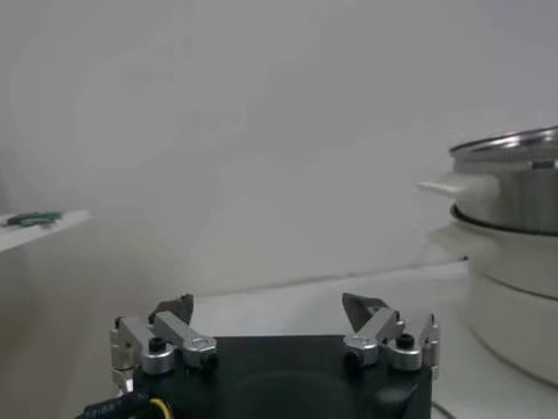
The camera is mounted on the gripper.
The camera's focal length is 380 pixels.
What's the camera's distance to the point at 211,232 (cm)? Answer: 70.5cm
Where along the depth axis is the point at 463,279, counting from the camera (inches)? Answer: 24.2in
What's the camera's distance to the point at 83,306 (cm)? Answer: 73.0cm
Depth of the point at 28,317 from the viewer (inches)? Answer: 28.9in
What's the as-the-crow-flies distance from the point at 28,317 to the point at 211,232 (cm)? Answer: 43.5cm
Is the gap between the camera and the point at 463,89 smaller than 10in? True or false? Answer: False
